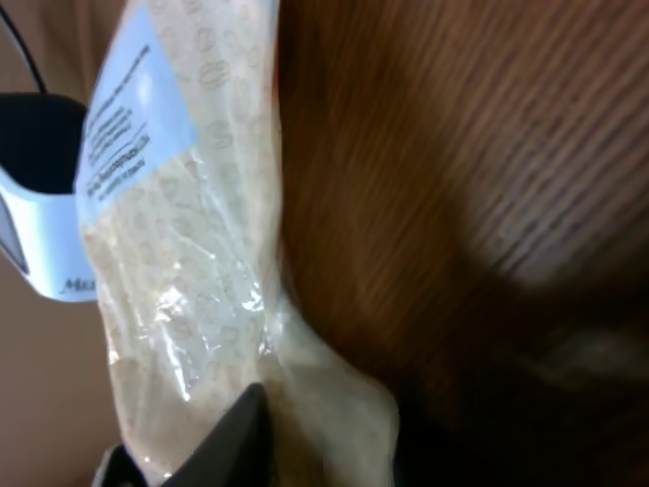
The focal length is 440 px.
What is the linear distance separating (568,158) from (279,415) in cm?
6.7

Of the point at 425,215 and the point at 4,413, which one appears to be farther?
the point at 4,413

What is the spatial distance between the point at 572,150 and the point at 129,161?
0.100m

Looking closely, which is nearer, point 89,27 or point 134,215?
point 134,215

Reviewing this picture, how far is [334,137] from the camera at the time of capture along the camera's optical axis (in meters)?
0.089

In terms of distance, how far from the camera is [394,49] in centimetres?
7.0

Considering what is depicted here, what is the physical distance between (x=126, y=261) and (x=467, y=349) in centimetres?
9.5

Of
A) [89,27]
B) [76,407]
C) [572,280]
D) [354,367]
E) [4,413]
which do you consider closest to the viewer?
[572,280]

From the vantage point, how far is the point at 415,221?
0.247ft

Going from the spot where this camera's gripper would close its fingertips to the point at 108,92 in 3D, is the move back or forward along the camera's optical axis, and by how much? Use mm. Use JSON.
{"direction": "forward", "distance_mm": 19}

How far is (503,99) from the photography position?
5.7 centimetres

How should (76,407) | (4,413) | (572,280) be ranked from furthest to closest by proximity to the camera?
(76,407), (4,413), (572,280)

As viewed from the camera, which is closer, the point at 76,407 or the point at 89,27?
the point at 89,27

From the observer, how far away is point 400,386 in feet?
0.291

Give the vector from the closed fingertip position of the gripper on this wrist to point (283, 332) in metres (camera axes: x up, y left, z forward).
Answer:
(0.015, 0.008, 0.001)

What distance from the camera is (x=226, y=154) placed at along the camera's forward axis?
0.306 ft

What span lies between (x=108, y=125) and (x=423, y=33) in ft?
0.290

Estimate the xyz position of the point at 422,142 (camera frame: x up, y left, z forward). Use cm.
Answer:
(1.6, -1.6, 7.0)

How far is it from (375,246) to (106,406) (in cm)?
75.0

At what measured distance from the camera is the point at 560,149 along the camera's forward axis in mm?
53

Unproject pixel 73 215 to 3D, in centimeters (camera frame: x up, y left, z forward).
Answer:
(1.4, 12.3, 21.2)

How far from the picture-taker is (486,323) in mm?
68

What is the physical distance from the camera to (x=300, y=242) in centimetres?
10.9

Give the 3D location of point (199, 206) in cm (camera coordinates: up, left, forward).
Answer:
(0.9, 2.9, 10.1)

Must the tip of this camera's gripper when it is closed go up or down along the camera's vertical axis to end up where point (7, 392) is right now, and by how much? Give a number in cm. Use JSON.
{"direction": "down", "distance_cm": 15.3}

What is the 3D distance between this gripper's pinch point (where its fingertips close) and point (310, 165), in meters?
0.052

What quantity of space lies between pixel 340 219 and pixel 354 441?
0.043 metres
